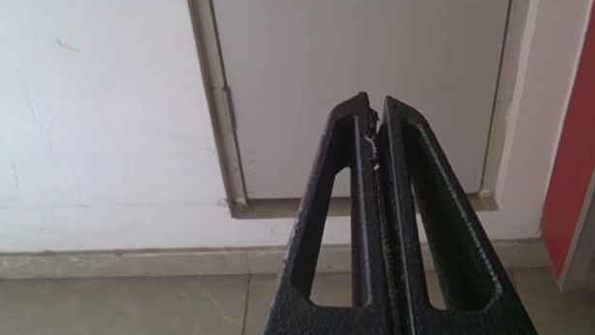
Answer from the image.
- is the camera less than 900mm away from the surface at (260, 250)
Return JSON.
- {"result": false}
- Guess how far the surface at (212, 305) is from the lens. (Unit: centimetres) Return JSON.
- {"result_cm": 139.7}
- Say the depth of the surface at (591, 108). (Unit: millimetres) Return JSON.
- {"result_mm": 995}
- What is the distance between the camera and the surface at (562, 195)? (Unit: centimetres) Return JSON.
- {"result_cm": 114.9}
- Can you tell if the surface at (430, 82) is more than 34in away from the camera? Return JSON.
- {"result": true}
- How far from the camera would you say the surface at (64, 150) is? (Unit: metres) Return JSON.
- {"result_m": 1.231}
